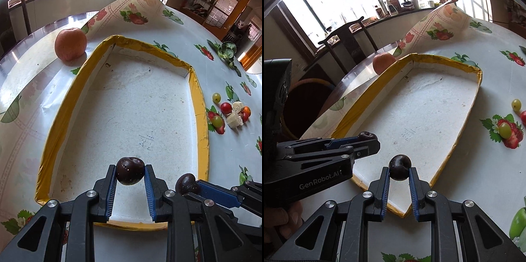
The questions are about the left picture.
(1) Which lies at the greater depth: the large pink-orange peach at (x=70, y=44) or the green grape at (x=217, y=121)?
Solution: the green grape
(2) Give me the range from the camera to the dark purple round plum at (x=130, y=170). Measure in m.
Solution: 0.11 metres
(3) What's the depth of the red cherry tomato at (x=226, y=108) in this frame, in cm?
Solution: 26 centimetres
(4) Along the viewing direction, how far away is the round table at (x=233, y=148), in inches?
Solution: 9 inches
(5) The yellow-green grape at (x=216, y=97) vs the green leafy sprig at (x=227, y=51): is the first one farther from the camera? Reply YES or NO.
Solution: NO
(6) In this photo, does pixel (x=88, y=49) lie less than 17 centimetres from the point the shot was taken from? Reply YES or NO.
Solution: NO
